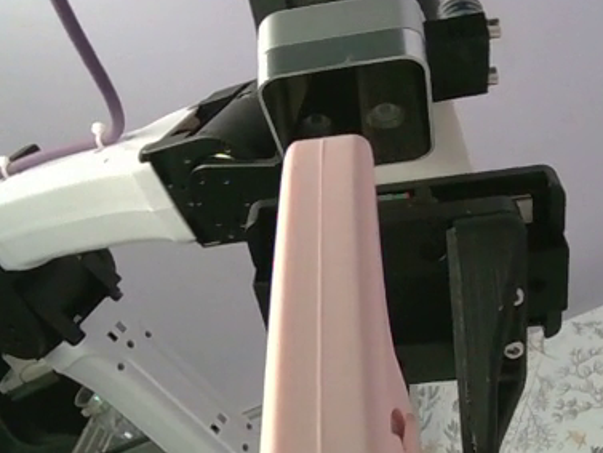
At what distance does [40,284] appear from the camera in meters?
0.476

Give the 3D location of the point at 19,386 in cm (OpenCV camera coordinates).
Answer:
(-61.5, 35.2, 150.9)

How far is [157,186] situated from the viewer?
13.54 inches

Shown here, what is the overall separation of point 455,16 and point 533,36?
0.540m

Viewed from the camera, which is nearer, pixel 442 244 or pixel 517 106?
pixel 442 244

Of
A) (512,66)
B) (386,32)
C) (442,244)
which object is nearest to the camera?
(386,32)

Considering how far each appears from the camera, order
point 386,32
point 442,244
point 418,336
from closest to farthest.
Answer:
point 386,32
point 442,244
point 418,336

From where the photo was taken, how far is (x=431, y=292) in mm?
218

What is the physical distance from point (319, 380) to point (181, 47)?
68.5cm

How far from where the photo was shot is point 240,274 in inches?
33.09

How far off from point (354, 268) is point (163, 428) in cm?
46.6

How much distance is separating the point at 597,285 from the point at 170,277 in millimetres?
505

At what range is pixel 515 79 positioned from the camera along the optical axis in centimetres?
69.1

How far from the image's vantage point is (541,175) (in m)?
0.215

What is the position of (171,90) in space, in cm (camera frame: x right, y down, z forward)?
(-13.5, -14.2, 73.7)

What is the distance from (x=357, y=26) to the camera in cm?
17.3

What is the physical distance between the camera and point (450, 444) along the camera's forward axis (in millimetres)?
682

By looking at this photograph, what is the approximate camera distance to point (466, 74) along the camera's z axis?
0.600 feet

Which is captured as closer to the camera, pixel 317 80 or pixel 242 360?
pixel 317 80

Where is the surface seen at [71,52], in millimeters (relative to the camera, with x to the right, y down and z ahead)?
(-239, -181, 736)

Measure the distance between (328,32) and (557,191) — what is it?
0.296 ft

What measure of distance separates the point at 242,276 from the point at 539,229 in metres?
0.640
